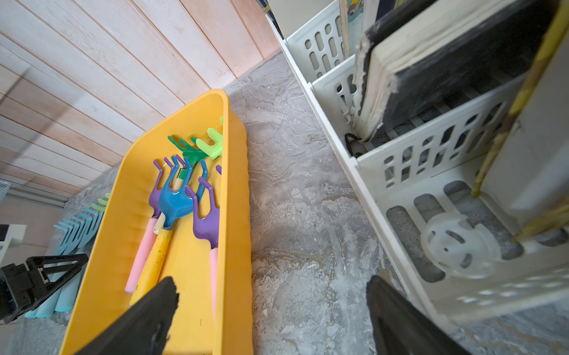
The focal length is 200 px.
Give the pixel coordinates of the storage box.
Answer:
(237, 215)

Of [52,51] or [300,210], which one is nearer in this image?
[300,210]

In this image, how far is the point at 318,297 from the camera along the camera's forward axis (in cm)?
18.8

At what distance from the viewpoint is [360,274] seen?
0.179 meters

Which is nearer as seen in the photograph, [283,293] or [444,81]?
[444,81]

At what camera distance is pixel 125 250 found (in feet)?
1.023

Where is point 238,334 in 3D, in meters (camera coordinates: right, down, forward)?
(-0.030, 0.125, 0.167)

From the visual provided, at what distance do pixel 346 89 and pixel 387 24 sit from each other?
10.3 centimetres

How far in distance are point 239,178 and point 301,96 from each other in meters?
0.153

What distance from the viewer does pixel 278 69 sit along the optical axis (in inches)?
13.93

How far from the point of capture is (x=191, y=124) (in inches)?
13.21

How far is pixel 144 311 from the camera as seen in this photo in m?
0.075

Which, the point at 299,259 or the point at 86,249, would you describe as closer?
the point at 299,259

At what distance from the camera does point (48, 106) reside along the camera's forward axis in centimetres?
44.4

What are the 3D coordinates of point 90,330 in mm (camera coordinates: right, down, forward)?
(-232, 183, 251)

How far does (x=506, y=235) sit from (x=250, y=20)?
0.438m

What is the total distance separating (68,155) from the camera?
0.553 meters

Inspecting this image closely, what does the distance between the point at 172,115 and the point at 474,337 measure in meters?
0.402
